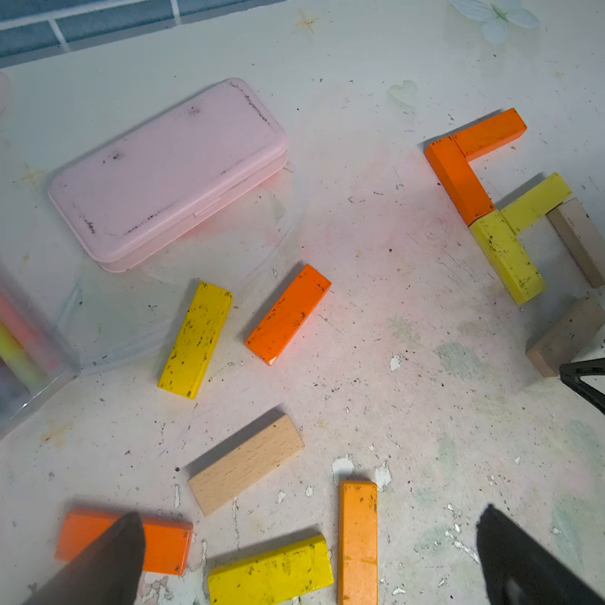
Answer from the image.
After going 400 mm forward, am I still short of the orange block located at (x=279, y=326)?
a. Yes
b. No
b. No
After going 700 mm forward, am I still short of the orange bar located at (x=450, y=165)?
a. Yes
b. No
b. No
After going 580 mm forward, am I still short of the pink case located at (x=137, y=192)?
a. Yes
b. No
b. No
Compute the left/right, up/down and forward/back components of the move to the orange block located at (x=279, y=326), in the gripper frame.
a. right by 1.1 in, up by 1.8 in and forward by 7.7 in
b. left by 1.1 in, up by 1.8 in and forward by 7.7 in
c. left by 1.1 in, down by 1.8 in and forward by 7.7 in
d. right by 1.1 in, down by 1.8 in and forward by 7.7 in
c. left by 1.1 in, down by 1.8 in and forward by 7.7 in
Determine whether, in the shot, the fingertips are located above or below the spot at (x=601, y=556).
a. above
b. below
a. above
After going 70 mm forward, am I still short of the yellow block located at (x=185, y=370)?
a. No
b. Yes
b. Yes
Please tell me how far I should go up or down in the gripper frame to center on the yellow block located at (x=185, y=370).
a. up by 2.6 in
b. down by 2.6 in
b. down by 2.6 in
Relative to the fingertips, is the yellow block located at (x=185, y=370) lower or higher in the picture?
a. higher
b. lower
a. higher
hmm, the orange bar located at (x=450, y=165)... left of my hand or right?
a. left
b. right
b. right
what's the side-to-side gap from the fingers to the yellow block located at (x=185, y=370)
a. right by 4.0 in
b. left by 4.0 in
b. left by 4.0 in
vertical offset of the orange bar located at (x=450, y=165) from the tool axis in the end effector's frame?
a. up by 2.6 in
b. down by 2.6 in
a. up by 2.6 in
